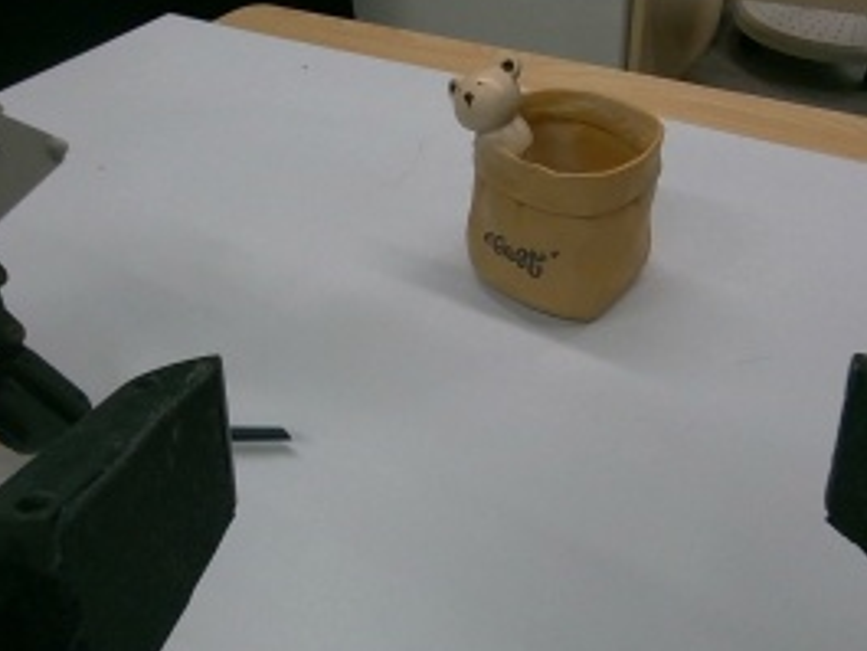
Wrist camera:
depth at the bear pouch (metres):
0.280
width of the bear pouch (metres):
0.073
